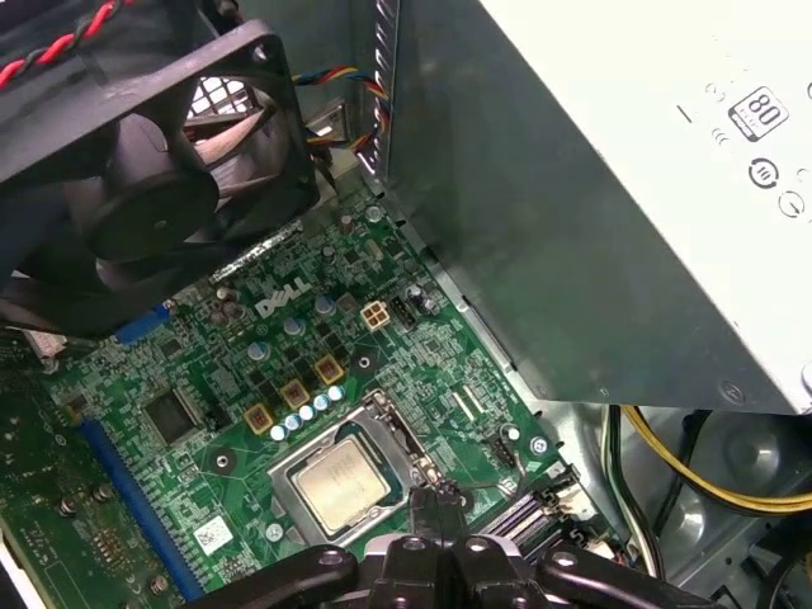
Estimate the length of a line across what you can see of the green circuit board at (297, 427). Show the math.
Physical size ≈ 16.0 cm
Opposite edges: (159, 515), (466, 322)
Size in pixels = sqrt((466 - 159)^2 + (515 - 322)^2) = 363 px
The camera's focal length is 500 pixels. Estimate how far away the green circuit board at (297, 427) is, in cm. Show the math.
Depth = focal length * physical size / size in pixels = 500 * 16.0 / 363 = 22.0 cm
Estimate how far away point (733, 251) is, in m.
0.098
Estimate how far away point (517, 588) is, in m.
0.093
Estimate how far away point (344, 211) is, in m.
0.241
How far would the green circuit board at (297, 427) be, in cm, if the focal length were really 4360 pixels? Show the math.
Depth = focal length * physical size / size in pixels = 4360 * 16.0 / 363 = 192.2 cm
